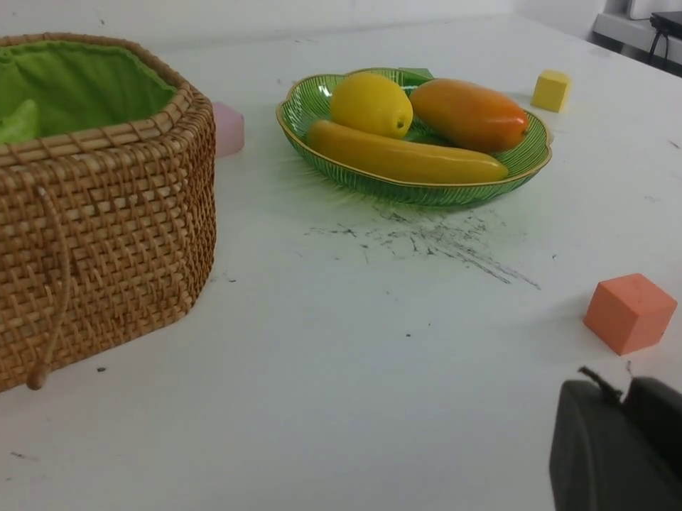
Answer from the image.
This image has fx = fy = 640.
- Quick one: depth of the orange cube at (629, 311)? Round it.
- It's 16 in away.
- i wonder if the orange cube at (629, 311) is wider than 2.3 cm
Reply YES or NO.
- YES
